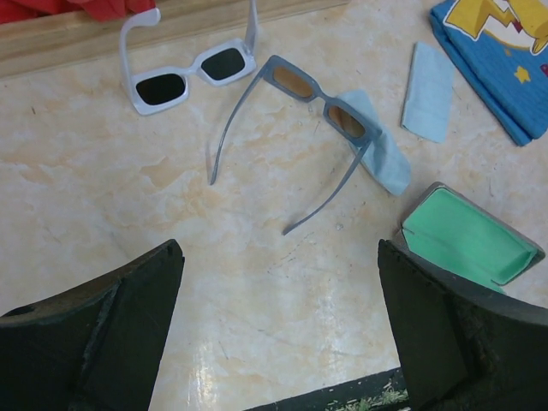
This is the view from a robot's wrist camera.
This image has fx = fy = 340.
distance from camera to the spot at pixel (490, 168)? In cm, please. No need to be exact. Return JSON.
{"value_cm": 46}
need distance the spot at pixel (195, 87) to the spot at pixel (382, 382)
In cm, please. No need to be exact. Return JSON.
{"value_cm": 39}
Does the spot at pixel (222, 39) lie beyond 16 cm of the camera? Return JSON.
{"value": true}
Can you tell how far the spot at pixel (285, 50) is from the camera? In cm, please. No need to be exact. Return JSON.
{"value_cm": 41}
